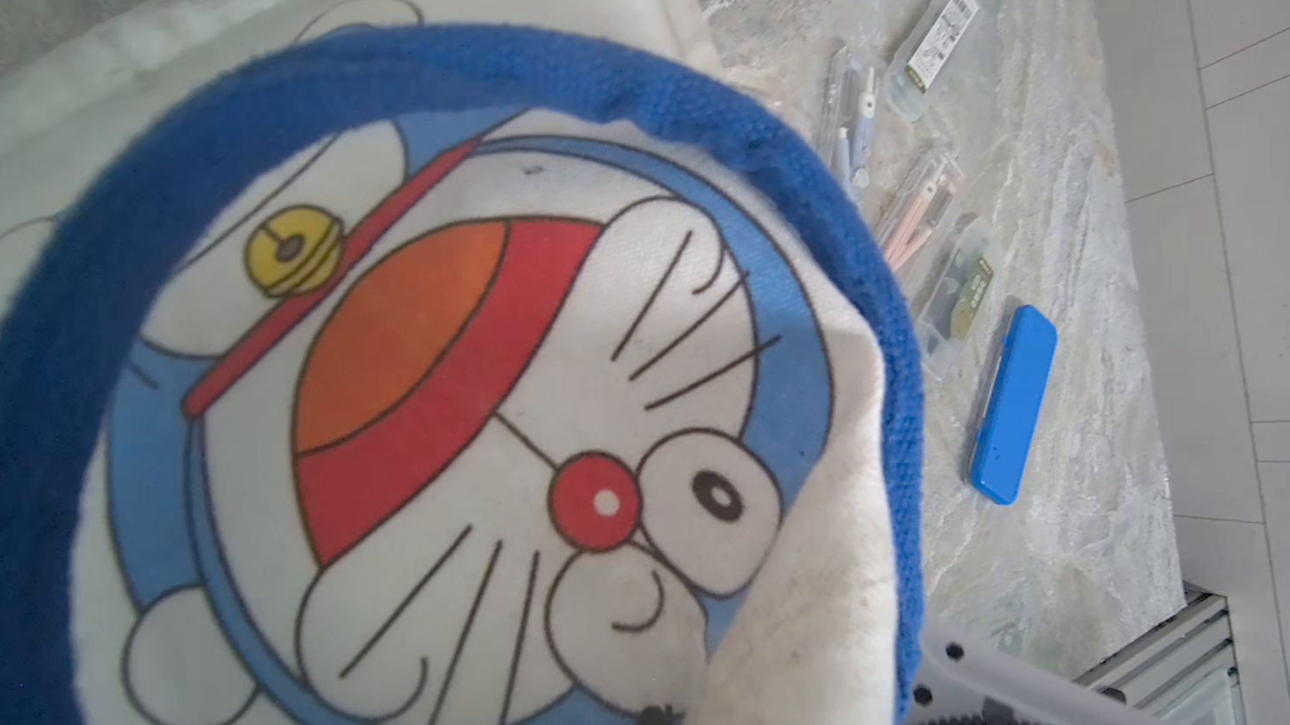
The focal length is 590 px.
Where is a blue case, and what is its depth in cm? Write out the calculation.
Position in the image: (1032, 336)
Edges: (989, 498), (1038, 310)
Size in pixels = √((1038 − 989)² + (498 − 310)²) = 194 px
True size ≈ 15.7 cm
Depth = focal length × true size ÷ size in pixels = 590 × 15.7 ÷ 194 = 47.7 cm
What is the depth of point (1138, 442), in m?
0.574
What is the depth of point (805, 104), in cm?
41.3
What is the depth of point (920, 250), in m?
0.452
